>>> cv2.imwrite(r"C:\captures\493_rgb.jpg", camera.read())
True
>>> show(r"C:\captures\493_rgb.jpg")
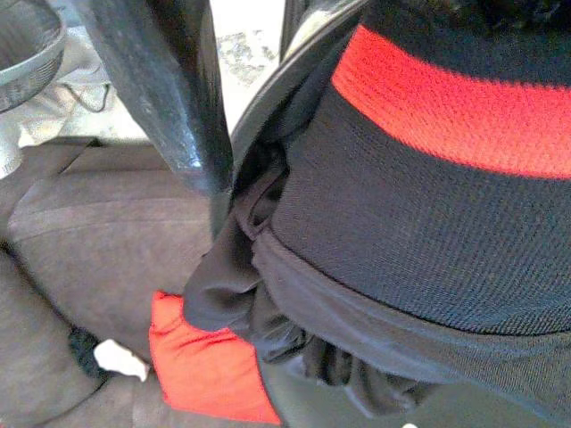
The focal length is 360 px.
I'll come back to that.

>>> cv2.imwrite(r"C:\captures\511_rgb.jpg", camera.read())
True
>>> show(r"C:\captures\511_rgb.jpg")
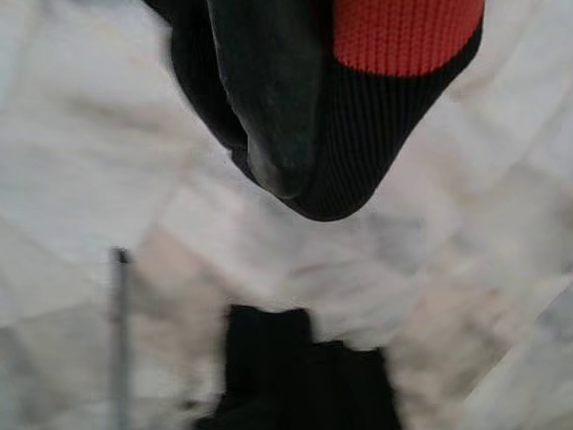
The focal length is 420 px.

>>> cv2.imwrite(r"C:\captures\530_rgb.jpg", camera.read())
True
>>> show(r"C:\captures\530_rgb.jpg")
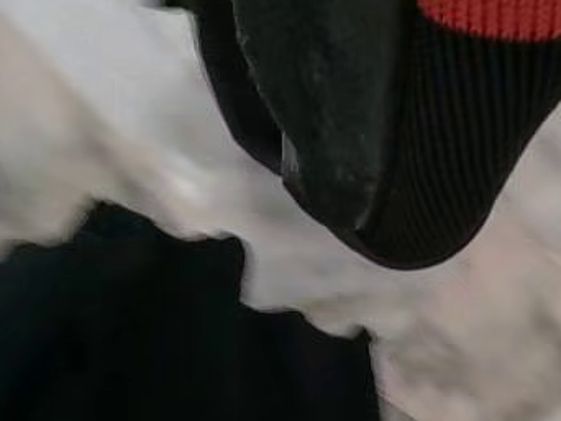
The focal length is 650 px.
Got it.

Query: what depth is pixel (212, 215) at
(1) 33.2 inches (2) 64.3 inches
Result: 1
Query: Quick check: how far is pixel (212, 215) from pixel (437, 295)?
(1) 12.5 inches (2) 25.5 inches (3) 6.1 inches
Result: 1
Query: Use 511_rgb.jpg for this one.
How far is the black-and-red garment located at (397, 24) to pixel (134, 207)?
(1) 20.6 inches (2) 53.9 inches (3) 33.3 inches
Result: 3
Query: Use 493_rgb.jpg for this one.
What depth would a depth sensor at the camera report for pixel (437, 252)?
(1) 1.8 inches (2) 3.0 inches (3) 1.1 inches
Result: 2
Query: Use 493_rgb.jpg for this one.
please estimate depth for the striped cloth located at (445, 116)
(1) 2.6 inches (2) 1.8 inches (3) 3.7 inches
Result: 1
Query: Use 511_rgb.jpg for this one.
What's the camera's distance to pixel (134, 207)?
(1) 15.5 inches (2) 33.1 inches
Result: 2
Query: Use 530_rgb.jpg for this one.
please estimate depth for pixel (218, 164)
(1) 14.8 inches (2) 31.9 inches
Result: 2
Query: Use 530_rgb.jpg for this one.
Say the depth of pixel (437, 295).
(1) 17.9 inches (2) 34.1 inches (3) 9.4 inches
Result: 2
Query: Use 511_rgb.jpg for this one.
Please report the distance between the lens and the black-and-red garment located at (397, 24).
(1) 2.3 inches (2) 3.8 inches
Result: 1
